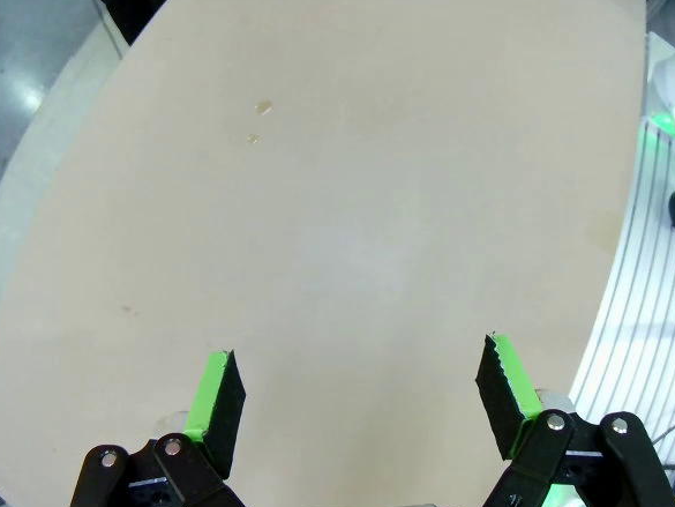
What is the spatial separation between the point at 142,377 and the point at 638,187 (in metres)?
0.73

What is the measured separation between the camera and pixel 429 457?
351 mm

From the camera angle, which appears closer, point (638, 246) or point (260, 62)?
point (260, 62)

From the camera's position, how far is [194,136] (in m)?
0.41

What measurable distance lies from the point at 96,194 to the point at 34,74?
5.707 ft

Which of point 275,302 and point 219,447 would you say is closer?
point 219,447

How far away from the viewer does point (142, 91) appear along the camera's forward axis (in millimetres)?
417

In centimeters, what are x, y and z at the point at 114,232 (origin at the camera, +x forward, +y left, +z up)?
(39.1, 23.0, 2.1)

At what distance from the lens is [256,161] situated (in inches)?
15.77

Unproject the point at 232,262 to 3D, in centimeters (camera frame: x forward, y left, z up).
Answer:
(38.4, 9.8, -0.9)

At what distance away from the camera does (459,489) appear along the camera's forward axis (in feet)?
1.13

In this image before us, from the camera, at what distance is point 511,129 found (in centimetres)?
40.4

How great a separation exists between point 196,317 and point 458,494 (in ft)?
0.99

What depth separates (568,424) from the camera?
84mm

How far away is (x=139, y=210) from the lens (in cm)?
39.4

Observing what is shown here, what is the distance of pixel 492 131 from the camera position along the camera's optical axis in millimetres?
404

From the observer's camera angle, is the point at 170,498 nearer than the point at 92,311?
Yes

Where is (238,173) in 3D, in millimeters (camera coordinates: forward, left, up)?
(399, 97, 78)

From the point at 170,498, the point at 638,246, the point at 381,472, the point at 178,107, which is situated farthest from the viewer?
the point at 638,246

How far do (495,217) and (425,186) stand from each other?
76 mm

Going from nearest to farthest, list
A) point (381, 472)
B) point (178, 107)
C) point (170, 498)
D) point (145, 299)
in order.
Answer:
point (170, 498) → point (381, 472) → point (145, 299) → point (178, 107)

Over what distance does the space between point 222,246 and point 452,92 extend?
0.28 m

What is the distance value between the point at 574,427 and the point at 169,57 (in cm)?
50.3
